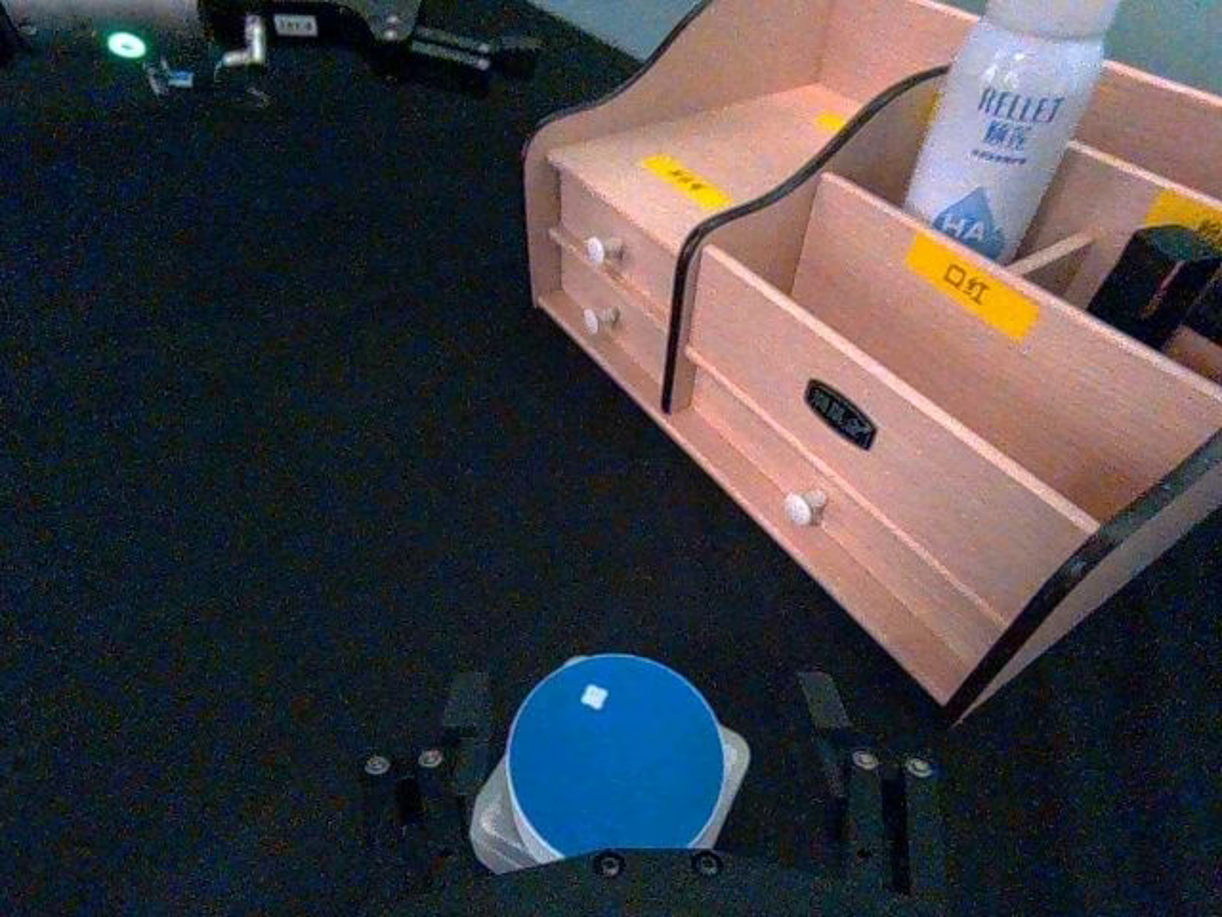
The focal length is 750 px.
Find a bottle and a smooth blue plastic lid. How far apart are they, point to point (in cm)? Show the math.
Bottle: pixel (1028, 65), depth ≈ 22.6 cm
Smooth blue plastic lid: pixel (617, 759), depth ≈ 18.0 cm
Difference in the image plane ≈ 22.9 cm
Depth difference = 22.6 - 18.0 = 4.6 cm
Straight-line distance = sqrt(difference in the image plane^2 + depth difference^2) = sqrt(22.9^2 + 4.6^2) = 23.4 cm
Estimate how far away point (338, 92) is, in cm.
57.8
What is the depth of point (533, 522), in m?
0.299
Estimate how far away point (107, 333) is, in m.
0.370
